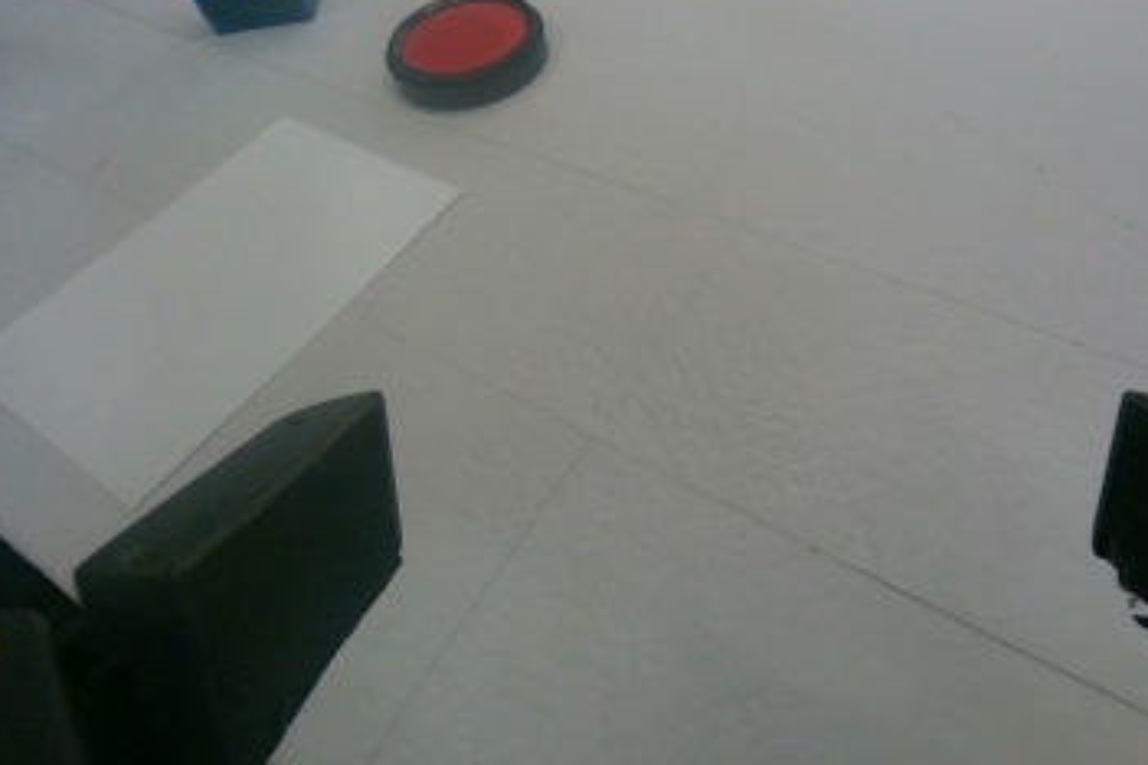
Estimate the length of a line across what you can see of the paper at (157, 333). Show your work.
Actual size ≈ 14.4 cm
Edges: (49, 437), (352, 147)
Size in the image = √((352 - 49)² + (437 - 147)²) = 419 px
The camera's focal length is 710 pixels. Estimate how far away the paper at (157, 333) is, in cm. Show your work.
Depth = focal length × actual size / size in the image = 710 × 14.4 / 419 = 24.4 cm
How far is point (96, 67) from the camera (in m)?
0.338
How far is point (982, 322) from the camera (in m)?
0.213
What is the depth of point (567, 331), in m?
0.226
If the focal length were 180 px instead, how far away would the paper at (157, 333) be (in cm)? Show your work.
Depth = focal length × actual size / size in the image = 180 × 14.4 / 419 = 6.2 cm
